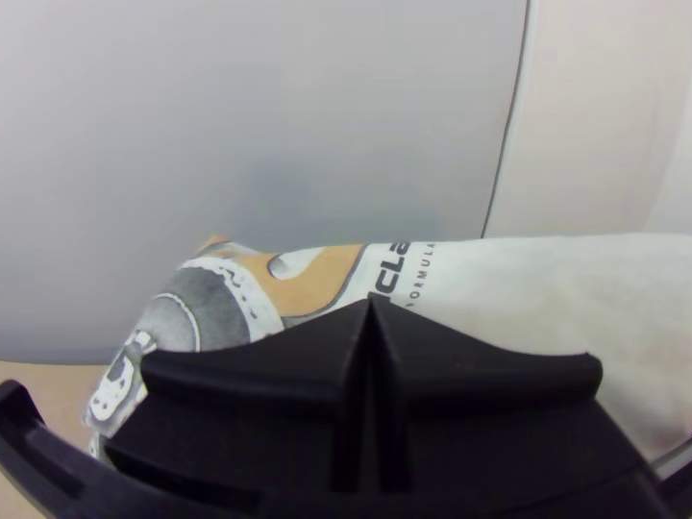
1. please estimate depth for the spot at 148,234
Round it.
approx. 13 in
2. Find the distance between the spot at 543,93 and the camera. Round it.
approx. 15 in
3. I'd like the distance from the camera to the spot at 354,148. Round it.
approx. 14 in
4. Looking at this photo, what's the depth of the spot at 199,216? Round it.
approx. 13 in
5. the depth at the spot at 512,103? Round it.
approx. 15 in
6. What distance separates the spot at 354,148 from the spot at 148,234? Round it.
approx. 10 in
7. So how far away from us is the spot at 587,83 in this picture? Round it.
approx. 15 in
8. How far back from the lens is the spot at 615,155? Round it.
approx. 21 in
